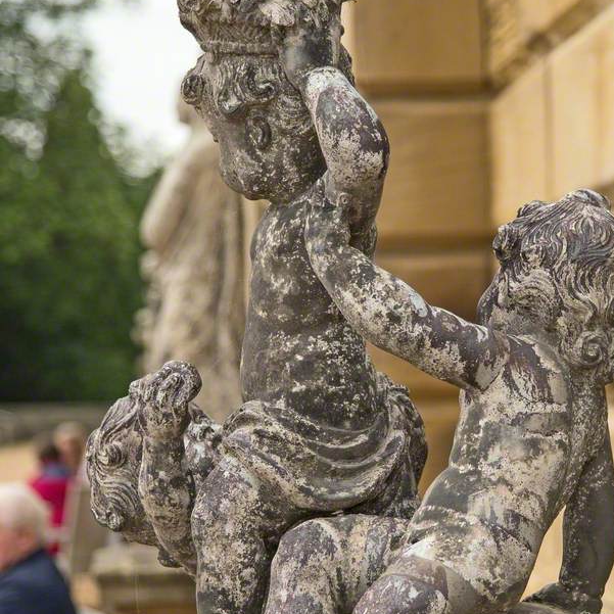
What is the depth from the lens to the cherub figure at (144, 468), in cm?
241.8
